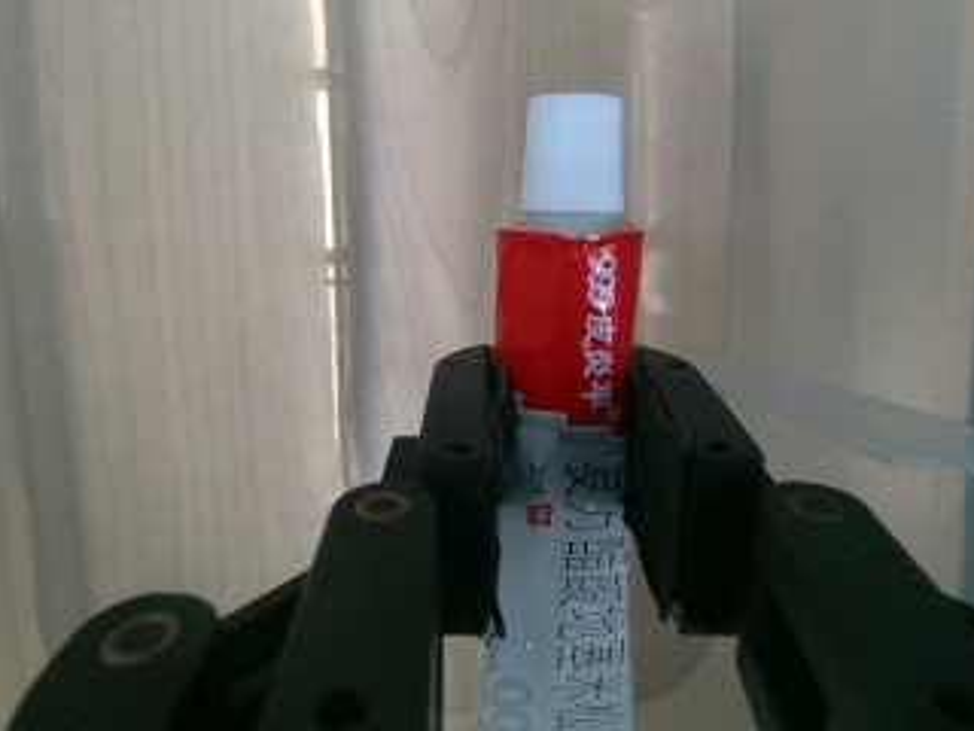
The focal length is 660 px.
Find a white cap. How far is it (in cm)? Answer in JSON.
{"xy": [573, 169], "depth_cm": 9.4}
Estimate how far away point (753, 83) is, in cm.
16.5
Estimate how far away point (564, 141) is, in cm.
9.3
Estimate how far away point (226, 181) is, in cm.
16.2
